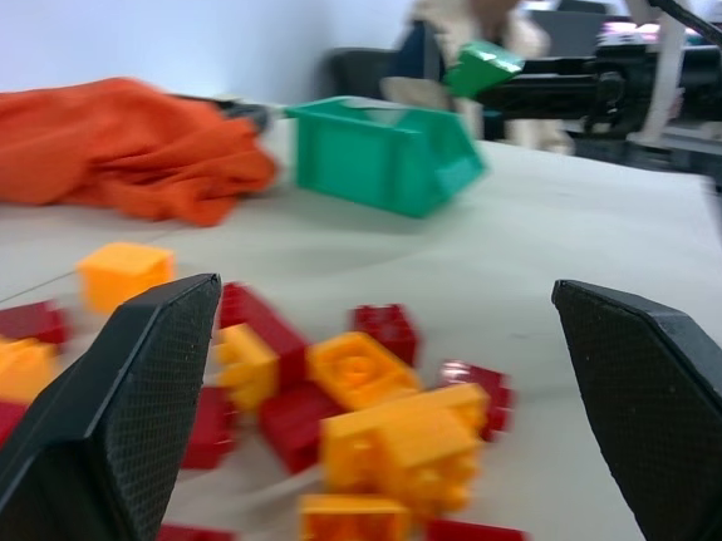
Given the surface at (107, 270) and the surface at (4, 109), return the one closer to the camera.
the surface at (107, 270)
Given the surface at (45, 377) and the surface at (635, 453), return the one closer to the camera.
the surface at (635, 453)
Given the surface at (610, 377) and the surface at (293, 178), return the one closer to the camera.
the surface at (610, 377)
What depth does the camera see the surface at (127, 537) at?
6.3 centimeters
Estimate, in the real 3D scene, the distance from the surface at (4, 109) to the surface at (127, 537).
43.8 centimeters
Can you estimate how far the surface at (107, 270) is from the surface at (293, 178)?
27.4 centimeters
